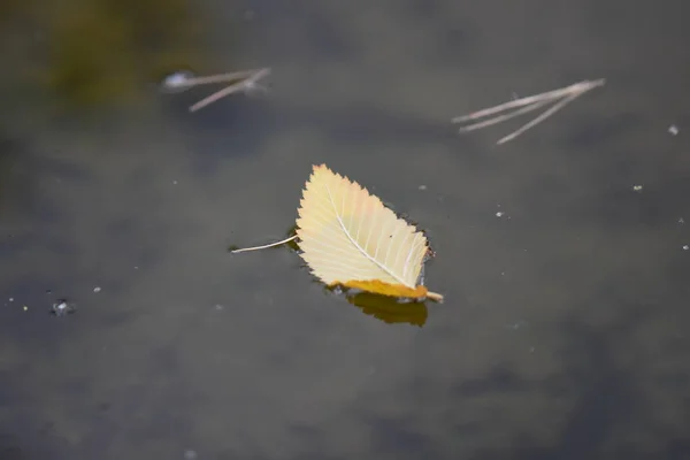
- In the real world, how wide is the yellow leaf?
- 3.0 cm.
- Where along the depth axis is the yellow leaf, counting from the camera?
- 37.8 cm.
